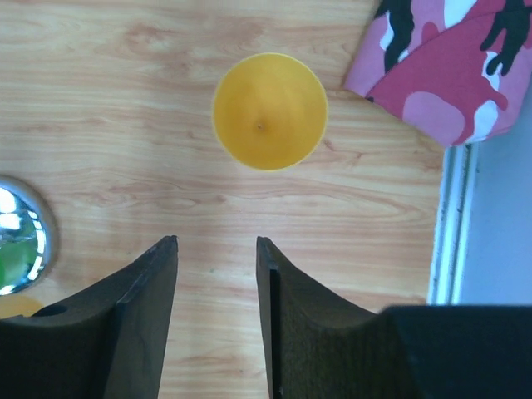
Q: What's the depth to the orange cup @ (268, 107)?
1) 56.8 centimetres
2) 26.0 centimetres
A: 2
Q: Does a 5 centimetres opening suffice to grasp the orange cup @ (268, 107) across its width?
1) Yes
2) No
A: 2
